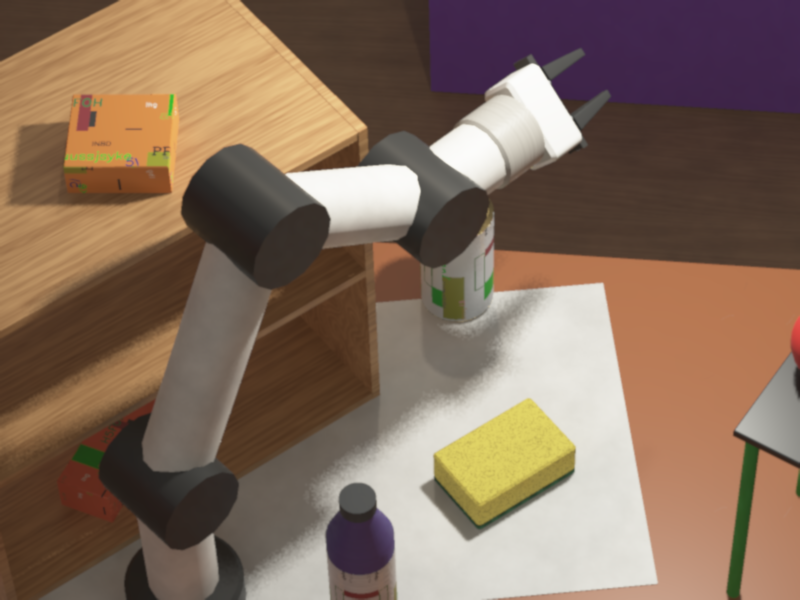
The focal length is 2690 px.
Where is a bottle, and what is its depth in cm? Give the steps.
Pixel: (360, 548)
Edges: (326, 543), (394, 540)
Span in pixels = √((394 − 326)² + (543 − 540)²) = 68 px
Real span ≈ 5.4 cm
Distance from the camera = focal length × real span / span in pixels = 2690 × 5.4 / 68 = 213.6 cm
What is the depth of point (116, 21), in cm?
220.1
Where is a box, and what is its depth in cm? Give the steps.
Pixel: (121, 143)
Edges: (66, 143), (176, 143)
Span in pixels = 176 − 66 = 110 px
Real span ≈ 8.5 cm
Distance from the camera = focal length × real span / span in pixels = 2690 × 8.5 / 110 = 207.9 cm
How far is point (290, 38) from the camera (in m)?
3.791
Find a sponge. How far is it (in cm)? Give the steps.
Pixel: (504, 463)
Edges: (448, 496), (559, 429)
Span in pixels = √((559 − 448)² + (496 − 429)²) = 130 px
Real span ≈ 11.1 cm
Distance from the camera = focal length × real span / span in pixels = 2690 × 11.1 / 130 = 229.7 cm
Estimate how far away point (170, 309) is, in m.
2.227
